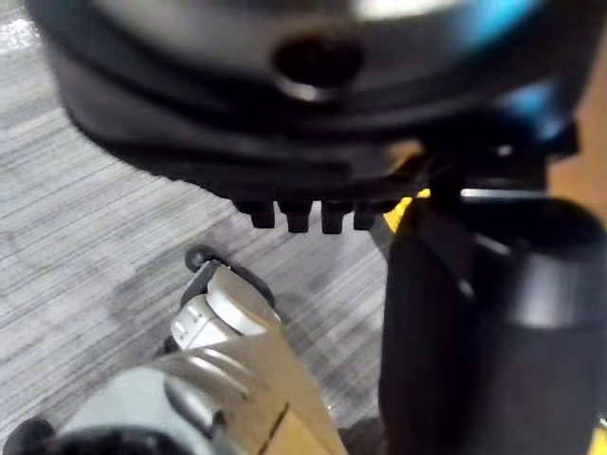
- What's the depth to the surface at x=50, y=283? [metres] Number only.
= 0.519
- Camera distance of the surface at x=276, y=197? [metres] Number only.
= 0.077
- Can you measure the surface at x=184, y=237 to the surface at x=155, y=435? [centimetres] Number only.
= 53.7
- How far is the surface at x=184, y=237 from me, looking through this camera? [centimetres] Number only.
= 59.0
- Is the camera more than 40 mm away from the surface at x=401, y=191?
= yes
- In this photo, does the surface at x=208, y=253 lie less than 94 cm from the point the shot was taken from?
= yes
